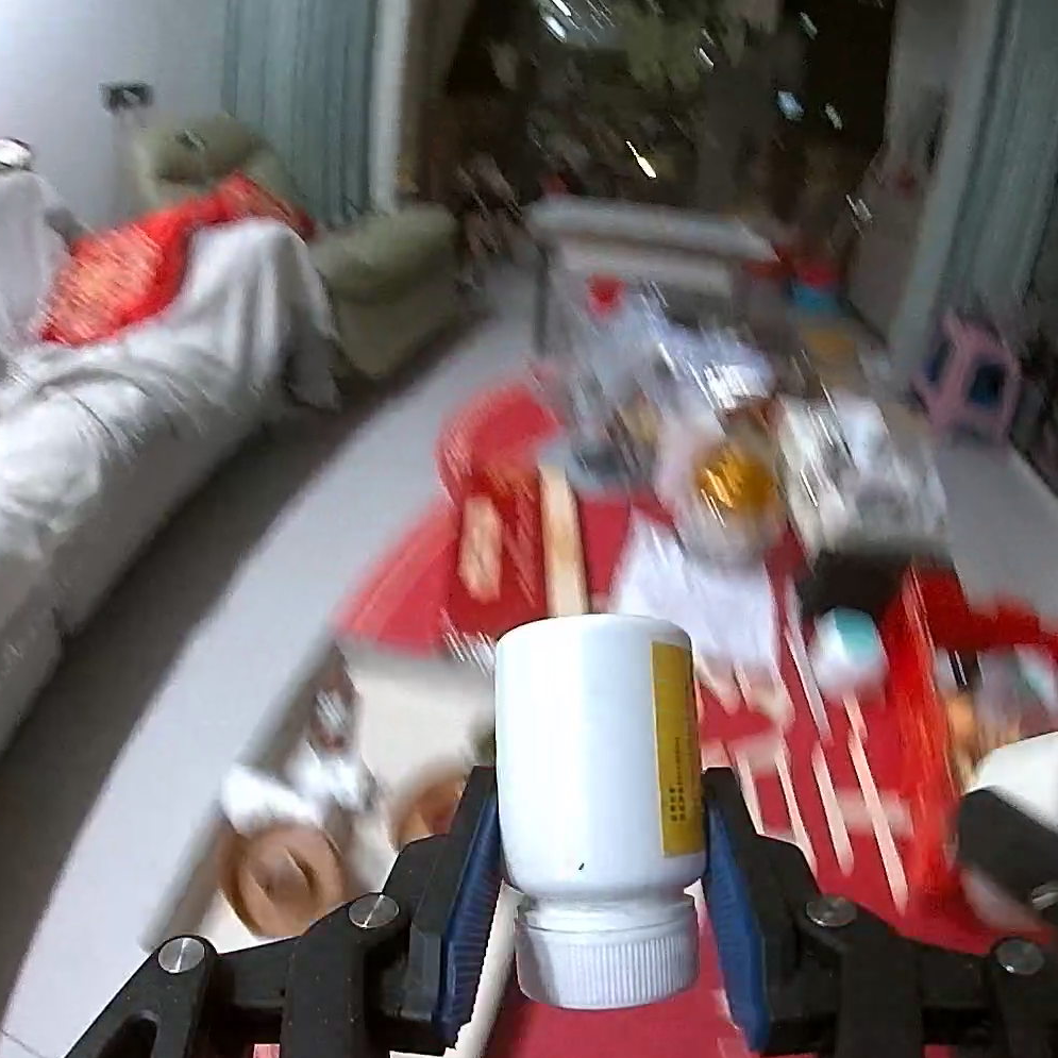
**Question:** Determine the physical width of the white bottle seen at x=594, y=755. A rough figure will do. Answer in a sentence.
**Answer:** I'd estimate 0.03 m.

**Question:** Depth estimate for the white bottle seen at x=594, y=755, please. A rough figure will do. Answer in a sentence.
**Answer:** That's 0.09 m.

